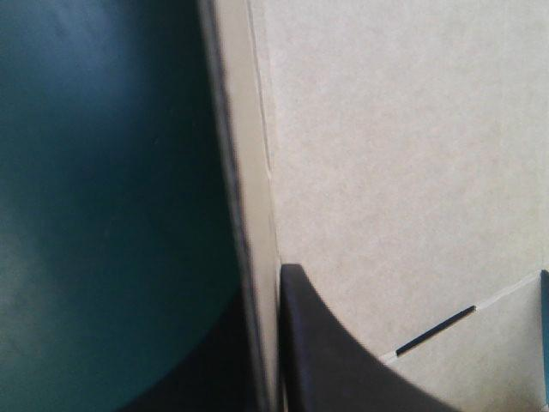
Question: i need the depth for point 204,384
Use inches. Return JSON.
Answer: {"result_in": 2.6}

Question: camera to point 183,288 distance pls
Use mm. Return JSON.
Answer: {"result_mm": 196}

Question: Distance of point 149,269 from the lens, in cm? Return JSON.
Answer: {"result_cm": 19.0}

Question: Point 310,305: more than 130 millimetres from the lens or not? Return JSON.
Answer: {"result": false}

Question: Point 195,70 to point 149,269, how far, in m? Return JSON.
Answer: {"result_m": 0.090}

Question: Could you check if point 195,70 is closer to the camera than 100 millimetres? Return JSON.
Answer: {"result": false}

